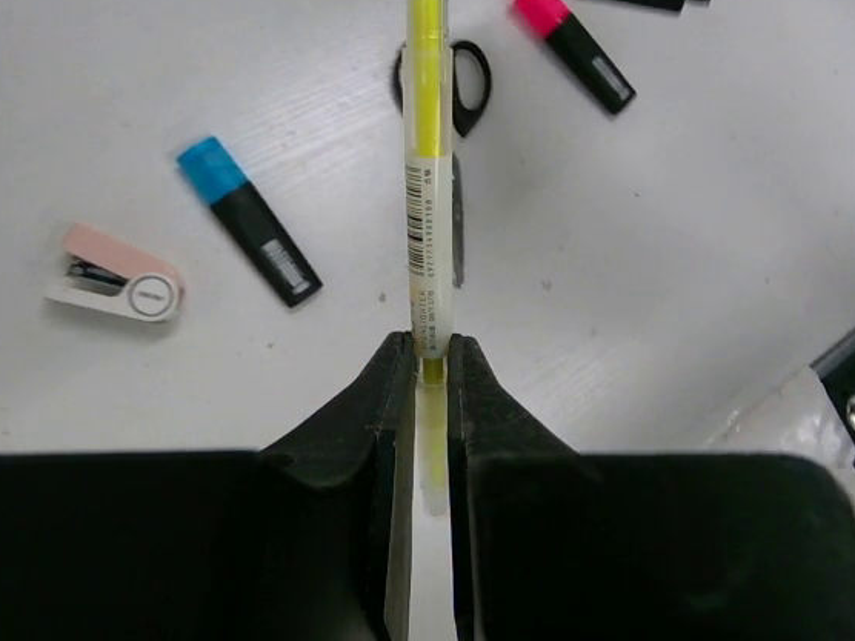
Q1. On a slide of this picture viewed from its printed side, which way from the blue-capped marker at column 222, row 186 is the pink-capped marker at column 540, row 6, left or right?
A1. Right

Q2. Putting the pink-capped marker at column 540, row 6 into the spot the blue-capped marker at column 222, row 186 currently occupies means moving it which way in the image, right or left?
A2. Left

